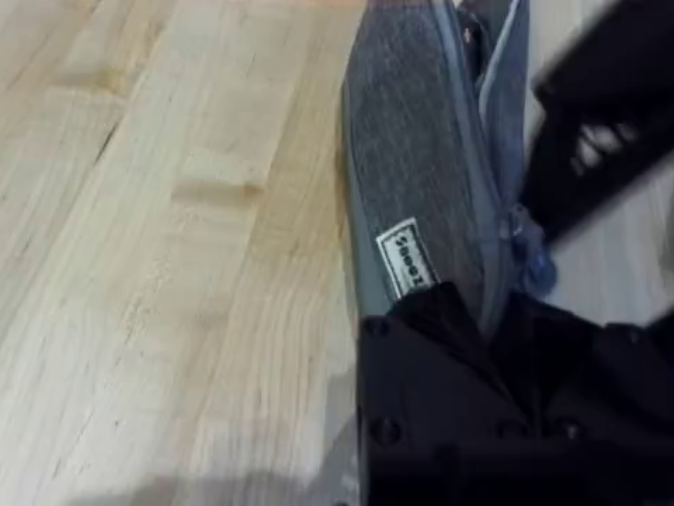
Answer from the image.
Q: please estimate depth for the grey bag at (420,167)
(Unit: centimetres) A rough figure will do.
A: 22 cm
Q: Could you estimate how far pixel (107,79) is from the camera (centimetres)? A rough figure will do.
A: 31 cm
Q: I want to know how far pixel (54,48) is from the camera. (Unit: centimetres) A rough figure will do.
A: 31 cm
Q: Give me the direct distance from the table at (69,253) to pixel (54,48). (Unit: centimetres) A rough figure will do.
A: 15 cm
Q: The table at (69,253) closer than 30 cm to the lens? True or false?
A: true
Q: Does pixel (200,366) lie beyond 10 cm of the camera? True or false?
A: true
